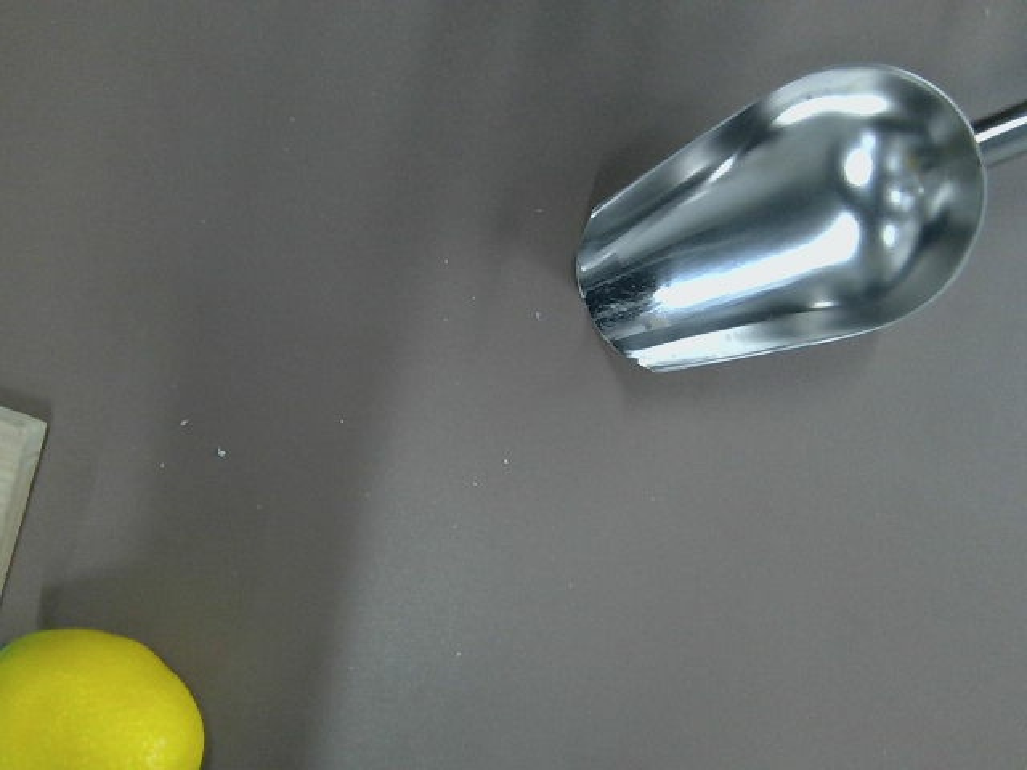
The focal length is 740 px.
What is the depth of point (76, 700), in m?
0.266
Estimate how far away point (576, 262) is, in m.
0.298
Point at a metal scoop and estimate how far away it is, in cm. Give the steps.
Location: (787, 217)
Edges: (749, 104), (874, 329)
Apparent size = √((874 - 749)² + (329 - 104)²) = 257 px
Real size ≈ 9.7 cm
Depth = focal length · real size / apparent size = 740 · 9.7 / 257 = 27.9 cm
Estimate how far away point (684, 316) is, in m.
0.291
